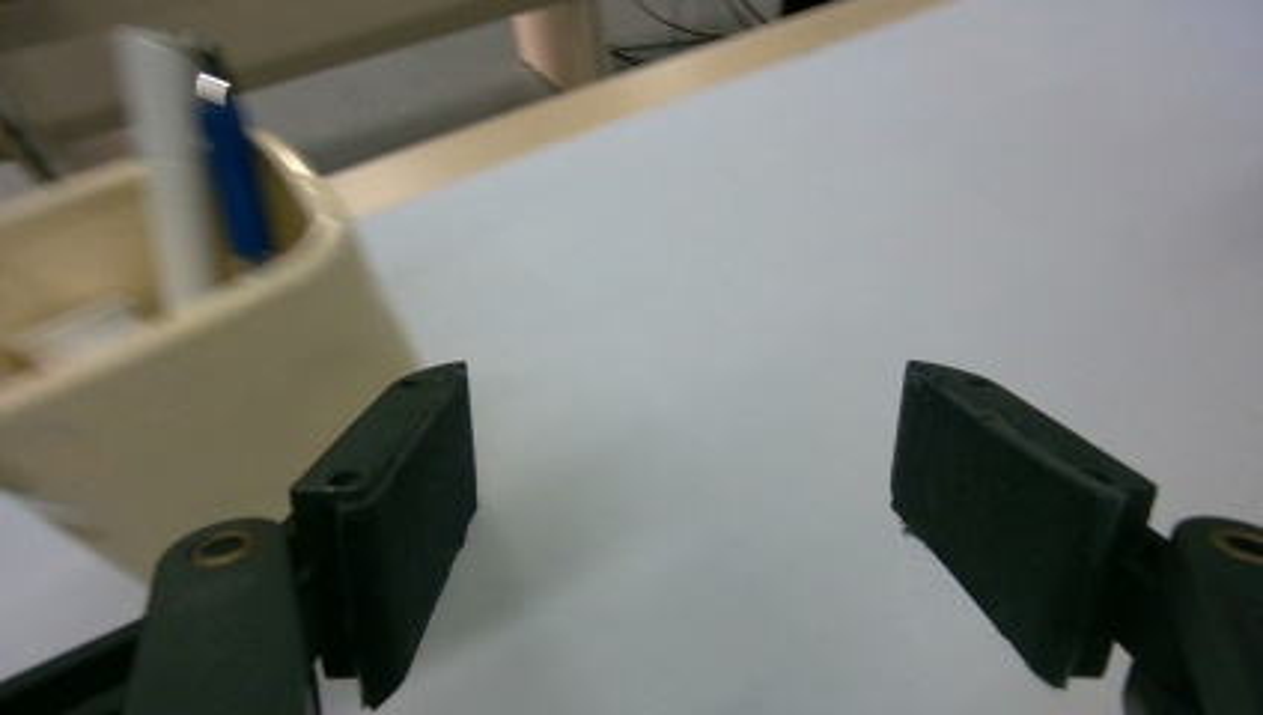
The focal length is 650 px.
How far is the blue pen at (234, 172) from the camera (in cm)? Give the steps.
Real size ≈ 5.3 cm
Opposite edges: (206, 51), (255, 263)
Size in the image = √((255 - 206)² + (263 - 51)²) = 218 px
Distance = focal length · real size / size in the image = 650 · 5.3 / 218 = 15.8 cm
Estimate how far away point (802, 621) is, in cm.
18.2
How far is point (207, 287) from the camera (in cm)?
16.5
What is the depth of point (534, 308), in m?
0.284
